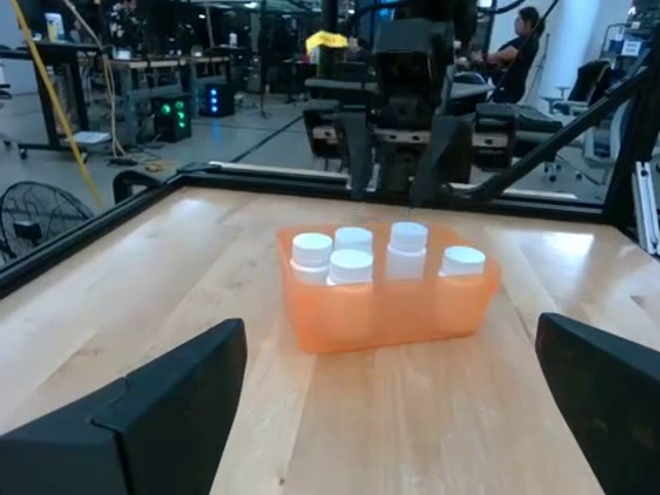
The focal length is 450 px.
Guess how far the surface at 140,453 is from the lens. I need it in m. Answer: About 0.064 metres.
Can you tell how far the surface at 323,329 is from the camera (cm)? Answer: About 35.7 centimetres.
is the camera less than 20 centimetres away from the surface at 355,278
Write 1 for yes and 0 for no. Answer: 0
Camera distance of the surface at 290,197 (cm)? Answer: About 74.8 centimetres.
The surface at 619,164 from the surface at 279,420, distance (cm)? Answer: About 65.8 centimetres.
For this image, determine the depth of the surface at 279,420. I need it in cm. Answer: About 29.9 centimetres.
